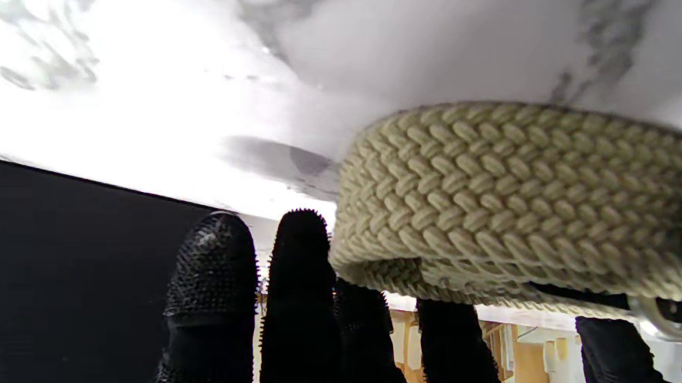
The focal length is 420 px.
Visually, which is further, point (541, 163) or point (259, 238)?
point (259, 238)

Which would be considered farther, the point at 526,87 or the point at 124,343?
the point at 124,343

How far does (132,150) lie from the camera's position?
0.432 ft

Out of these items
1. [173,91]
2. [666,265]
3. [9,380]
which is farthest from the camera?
[9,380]

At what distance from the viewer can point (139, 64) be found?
8.9cm

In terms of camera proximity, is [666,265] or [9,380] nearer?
[666,265]

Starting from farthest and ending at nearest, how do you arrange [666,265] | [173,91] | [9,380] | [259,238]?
1. [259,238]
2. [9,380]
3. [173,91]
4. [666,265]

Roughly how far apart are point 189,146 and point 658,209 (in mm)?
113

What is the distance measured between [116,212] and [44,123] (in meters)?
0.05

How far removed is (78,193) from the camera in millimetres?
159

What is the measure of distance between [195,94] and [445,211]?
2.38 inches

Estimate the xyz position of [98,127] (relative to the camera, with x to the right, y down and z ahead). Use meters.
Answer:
(-0.062, -0.016, 0.118)

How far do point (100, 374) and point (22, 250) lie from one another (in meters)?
0.05

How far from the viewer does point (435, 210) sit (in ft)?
0.23

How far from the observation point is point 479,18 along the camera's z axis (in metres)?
0.06

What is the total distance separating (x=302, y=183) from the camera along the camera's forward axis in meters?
0.14

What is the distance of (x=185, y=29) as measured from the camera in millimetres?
76

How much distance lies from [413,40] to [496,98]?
19mm

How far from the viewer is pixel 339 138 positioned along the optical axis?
0.351 feet

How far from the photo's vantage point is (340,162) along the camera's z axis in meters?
0.12

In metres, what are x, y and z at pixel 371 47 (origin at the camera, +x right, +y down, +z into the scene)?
(0.006, -0.024, 0.074)

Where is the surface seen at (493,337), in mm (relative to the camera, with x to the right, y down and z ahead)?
(344, 328, 892)

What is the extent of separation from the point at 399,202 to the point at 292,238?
0.04 m
